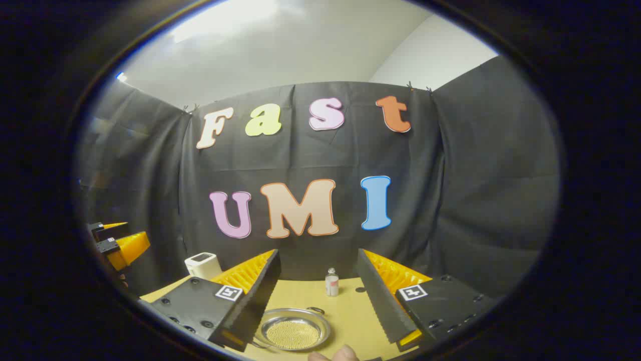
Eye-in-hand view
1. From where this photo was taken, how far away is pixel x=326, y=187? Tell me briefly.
Roughly 796 mm.
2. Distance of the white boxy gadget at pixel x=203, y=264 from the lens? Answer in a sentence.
That's 582 mm.
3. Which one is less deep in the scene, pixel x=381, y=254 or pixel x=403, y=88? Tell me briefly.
Pixel x=381, y=254, by the look of it.
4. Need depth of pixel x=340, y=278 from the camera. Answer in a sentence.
It's about 766 mm away.
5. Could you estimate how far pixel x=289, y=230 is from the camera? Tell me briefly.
784 mm, roughly.
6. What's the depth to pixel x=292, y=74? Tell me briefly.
1615 mm.
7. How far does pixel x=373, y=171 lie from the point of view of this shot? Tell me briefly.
Close to 805 mm.
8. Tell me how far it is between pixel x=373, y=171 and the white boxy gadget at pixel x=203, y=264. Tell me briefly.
Just about 1095 mm.
